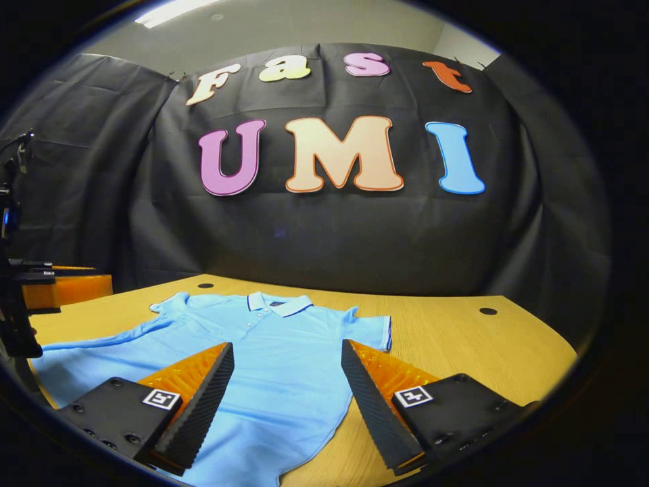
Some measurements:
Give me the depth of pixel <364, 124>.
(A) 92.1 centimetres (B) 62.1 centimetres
B
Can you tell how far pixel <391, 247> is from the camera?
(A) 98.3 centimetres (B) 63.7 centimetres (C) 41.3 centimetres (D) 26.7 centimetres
B
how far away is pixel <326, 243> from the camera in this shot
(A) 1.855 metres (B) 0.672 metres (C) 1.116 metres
B
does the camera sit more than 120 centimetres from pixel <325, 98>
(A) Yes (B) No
B
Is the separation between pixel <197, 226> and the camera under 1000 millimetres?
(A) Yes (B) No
A
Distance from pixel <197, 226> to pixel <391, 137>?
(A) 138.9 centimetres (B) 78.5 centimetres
B
